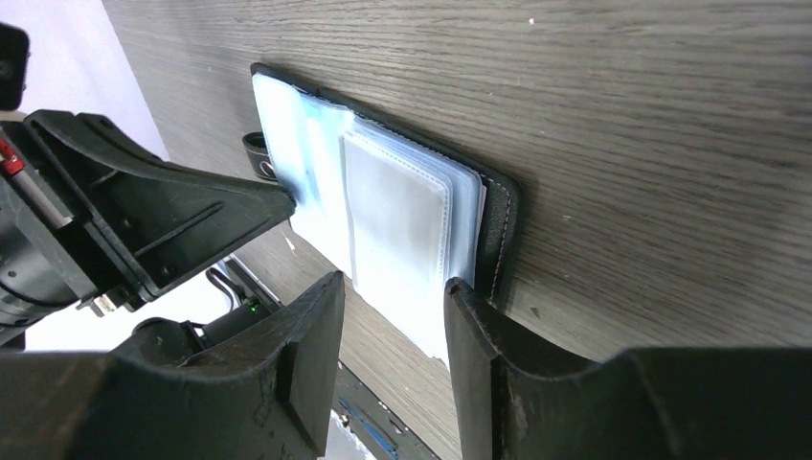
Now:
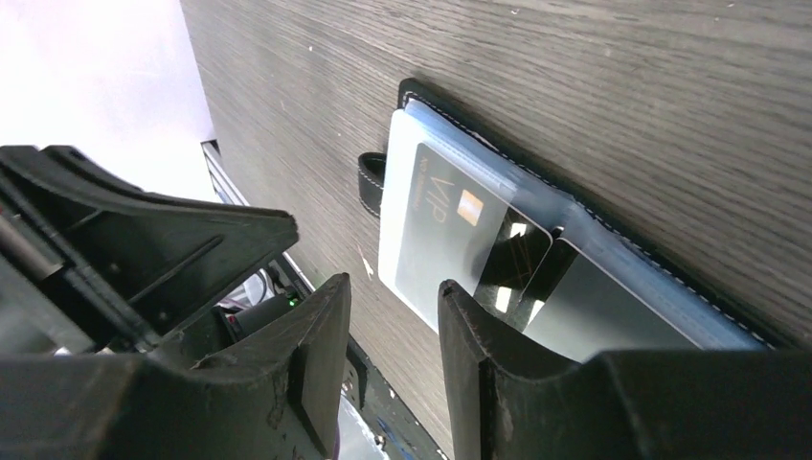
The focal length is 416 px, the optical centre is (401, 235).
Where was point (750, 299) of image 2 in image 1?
[437, 134]
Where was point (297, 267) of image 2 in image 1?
[254, 276]
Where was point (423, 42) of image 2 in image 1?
[258, 34]
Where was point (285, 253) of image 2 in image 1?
[245, 269]
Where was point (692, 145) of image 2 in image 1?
[377, 42]
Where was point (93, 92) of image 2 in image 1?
hidden
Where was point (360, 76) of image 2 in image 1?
[238, 77]
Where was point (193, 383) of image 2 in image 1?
on the gripper
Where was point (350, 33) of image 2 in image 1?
[224, 45]
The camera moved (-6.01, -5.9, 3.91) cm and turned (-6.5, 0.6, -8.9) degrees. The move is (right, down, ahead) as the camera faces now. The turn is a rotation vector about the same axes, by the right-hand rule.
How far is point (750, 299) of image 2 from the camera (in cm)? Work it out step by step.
In image 1: (437, 134)
Lens distortion: small
Without the rotation = (437, 134) rotated by (6.5, -0.6, 8.9) degrees = (453, 90)
Parallax in x = 453 - 750 = -297 px
Pixels from centre = 453 - 401 = 52 px
Depth = (focal length * move right - pixels from centre * move ahead) / parallax = (416 * (-6.01) - 52 * 3.91) / (-297) = (-2500.16 - 203.32) / (-297) = -2703.48 / (-297) = 9.1 cm
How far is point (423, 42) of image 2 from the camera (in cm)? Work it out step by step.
In image 1: (258, 34)
Lens distortion: small
Without the rotation = (258, 34) rotated by (6.5, -0.6, 8.9) degrees = (282, -51)
Parallax in x = 282 - 423 = -141 px
Pixels from centre = 282 - 401 = -119 px
Depth = (focal length * move right - pixels from centre * move ahead) / parallax = (416 * (-6.01) - (-119) * 3.91) / (-141) = (-2500.16 - (-465.29)) / (-141) = -2034.87 / (-141) = 14.4 cm
